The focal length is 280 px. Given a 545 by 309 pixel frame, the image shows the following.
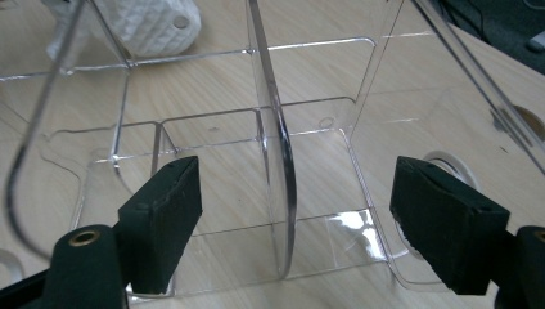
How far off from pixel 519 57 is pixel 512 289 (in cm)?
162.4

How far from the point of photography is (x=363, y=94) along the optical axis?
288 millimetres

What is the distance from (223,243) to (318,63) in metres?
0.215

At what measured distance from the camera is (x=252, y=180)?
0.782 ft

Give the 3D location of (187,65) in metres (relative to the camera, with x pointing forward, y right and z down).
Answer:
(0.310, -0.095, -0.099)

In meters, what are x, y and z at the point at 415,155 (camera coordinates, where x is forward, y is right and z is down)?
(0.251, 0.129, 0.001)

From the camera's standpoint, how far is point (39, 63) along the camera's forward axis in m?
0.313

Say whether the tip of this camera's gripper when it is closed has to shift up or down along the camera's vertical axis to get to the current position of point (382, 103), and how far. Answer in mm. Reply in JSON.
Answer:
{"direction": "up", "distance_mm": 57}

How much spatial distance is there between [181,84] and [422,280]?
0.278 meters

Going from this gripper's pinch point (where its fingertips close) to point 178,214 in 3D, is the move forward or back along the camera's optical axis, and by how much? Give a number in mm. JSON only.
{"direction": "back", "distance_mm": 35}

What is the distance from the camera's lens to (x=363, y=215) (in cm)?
22.3

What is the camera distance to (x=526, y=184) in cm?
23.5

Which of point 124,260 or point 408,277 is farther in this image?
point 408,277

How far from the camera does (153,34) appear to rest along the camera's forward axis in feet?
0.939

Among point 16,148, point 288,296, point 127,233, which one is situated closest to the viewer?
point 127,233

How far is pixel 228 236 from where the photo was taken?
215 mm

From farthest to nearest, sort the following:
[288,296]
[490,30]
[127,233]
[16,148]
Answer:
[490,30] → [16,148] → [288,296] → [127,233]

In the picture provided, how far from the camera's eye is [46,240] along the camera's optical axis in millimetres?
213

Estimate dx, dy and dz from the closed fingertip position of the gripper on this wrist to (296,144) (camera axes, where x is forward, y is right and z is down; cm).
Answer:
(14.4, 1.3, -1.5)

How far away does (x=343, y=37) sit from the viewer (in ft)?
1.095

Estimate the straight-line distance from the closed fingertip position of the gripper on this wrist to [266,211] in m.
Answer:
0.120

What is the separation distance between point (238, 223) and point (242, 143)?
7.4 cm

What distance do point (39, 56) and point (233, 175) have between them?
0.917 feet

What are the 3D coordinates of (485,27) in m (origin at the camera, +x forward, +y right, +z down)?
(1.330, 1.023, -0.606)

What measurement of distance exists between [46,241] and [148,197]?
21.0 cm

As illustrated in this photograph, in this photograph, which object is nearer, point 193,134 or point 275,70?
point 193,134
